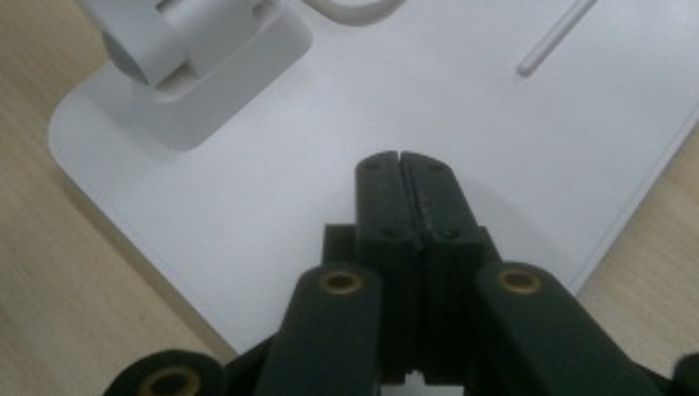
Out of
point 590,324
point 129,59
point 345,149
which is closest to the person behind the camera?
point 590,324

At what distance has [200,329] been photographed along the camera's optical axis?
0.122m

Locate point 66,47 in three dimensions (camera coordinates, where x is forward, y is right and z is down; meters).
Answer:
(0.164, -0.090, -0.048)

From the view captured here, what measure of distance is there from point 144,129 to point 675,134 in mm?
127

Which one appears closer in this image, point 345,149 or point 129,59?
point 129,59

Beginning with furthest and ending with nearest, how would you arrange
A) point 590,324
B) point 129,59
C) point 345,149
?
1. point 345,149
2. point 129,59
3. point 590,324

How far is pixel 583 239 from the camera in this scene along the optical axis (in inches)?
4.45

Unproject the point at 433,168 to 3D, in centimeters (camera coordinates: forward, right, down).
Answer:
(9.5, 1.5, -0.5)

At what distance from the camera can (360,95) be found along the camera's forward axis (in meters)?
0.130

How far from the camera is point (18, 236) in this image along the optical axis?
0.448 feet

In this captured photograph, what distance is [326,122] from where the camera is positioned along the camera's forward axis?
0.127 meters

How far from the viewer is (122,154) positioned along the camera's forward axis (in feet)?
0.410

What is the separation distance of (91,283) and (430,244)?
9.3cm

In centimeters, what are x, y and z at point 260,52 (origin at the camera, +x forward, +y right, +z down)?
(12.4, -2.1, -3.5)

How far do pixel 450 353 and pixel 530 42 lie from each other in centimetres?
9.0

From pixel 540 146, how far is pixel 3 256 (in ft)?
0.444

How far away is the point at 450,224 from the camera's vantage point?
0.079 metres

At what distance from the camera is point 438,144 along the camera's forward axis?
0.406ft

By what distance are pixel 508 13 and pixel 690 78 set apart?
0.047m

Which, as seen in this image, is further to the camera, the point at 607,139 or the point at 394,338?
the point at 607,139

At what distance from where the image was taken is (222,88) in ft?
0.399

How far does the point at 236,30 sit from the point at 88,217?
6.4cm

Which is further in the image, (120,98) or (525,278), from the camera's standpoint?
(120,98)
